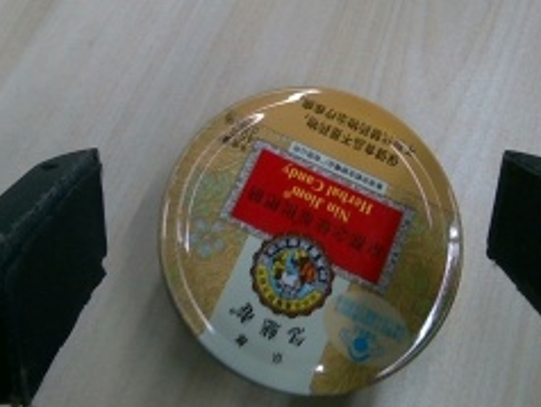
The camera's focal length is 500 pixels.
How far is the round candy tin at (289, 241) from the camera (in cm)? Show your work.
True size ~ 6.8 cm
Edges: (162, 241), (460, 241)
Size in the image = 460 - 162 = 298 px
Depth = focal length * true size / size in the image = 500 * 6.8 / 298 = 11.4 cm
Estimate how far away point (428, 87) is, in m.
0.152
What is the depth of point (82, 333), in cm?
12.5
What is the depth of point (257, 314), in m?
0.106
